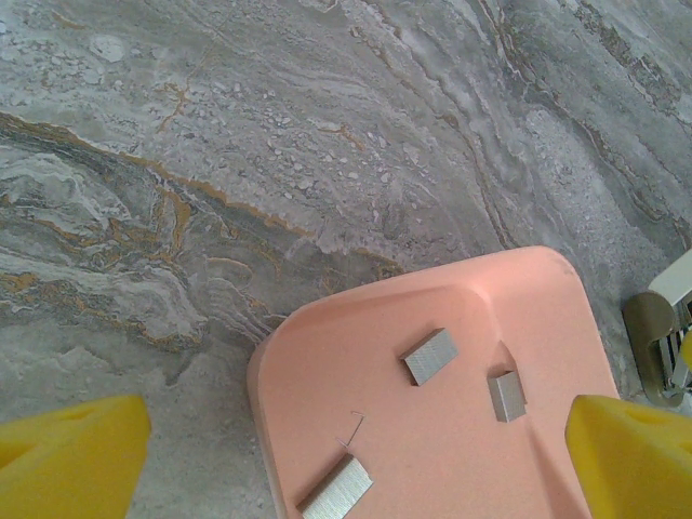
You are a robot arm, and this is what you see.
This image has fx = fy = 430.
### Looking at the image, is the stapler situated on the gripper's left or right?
right

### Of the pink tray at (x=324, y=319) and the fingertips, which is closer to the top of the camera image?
the pink tray at (x=324, y=319)

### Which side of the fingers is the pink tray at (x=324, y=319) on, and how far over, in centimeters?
1.2 cm to the left

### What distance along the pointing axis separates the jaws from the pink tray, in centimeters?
6.4 cm

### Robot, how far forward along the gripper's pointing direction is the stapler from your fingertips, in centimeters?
12.0 cm

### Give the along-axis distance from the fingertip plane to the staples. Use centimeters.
6.9 cm

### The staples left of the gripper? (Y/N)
N

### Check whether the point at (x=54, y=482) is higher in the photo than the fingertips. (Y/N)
N

